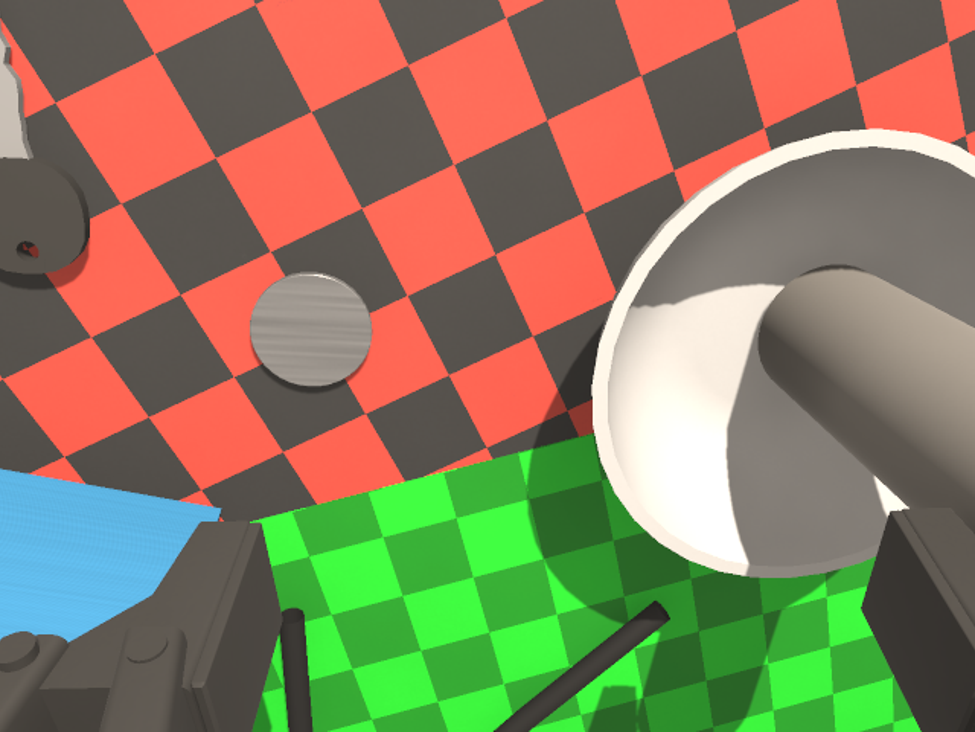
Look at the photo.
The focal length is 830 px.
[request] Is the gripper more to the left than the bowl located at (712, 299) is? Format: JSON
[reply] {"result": true}
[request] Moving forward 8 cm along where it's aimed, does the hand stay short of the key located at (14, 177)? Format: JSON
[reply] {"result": false}
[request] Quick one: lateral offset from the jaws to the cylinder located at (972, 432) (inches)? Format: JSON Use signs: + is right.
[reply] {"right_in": 2.3}
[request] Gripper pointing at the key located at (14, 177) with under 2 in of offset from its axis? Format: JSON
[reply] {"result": false}
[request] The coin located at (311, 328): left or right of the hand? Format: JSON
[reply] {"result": "left"}
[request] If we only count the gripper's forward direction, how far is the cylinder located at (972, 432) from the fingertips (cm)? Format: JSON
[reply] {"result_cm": 0.8}
